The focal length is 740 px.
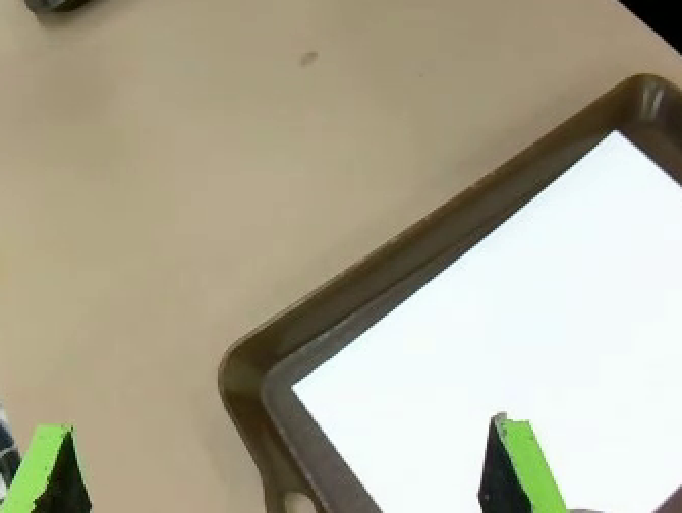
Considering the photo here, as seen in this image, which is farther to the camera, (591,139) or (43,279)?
(43,279)

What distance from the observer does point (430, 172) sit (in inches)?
21.07

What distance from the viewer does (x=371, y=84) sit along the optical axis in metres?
0.578

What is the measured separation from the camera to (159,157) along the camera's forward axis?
0.590 m

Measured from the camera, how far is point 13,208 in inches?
23.68

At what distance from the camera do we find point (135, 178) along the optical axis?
0.586m

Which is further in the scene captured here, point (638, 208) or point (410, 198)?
point (410, 198)

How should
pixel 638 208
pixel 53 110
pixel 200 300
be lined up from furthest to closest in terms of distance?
1. pixel 53 110
2. pixel 200 300
3. pixel 638 208

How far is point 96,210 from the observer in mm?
582

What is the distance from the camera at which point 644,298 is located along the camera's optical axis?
46.1 cm

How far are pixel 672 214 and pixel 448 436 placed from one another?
0.217m

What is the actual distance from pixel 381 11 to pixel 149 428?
388 millimetres

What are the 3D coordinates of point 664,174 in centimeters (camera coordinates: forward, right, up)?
(49.3, 23.3, 5.6)

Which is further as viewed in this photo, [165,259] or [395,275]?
[165,259]

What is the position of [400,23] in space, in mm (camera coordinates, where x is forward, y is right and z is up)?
(598, 52, 195)

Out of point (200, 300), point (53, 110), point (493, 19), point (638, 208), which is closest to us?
point (638, 208)

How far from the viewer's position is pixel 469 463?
443mm

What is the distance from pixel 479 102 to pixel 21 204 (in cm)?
39.6

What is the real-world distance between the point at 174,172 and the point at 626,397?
380mm

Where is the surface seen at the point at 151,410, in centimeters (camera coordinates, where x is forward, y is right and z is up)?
(50.2, -13.2, -11.0)

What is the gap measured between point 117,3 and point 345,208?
34.3 centimetres

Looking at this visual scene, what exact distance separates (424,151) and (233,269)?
6.55 inches

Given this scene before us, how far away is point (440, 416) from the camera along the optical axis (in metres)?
0.458
